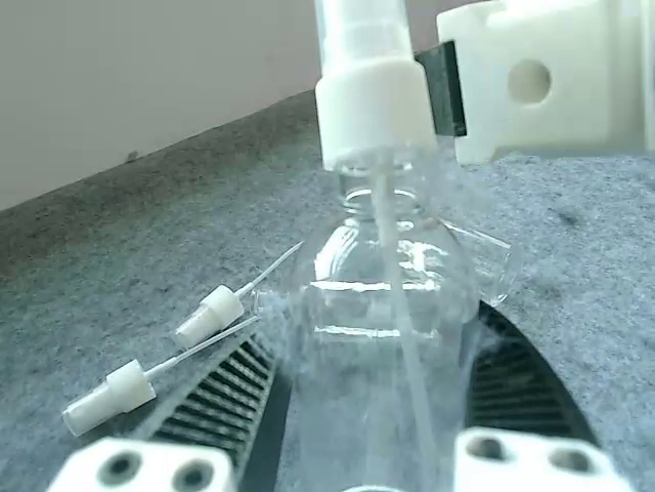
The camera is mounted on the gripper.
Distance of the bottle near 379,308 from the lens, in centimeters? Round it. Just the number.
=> 9
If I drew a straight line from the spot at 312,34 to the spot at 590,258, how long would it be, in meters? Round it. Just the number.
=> 0.42
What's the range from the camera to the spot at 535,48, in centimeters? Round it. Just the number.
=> 10
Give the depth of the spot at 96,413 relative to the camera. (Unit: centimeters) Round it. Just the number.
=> 23
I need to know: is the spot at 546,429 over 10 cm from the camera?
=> no
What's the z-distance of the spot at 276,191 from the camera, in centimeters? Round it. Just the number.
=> 41
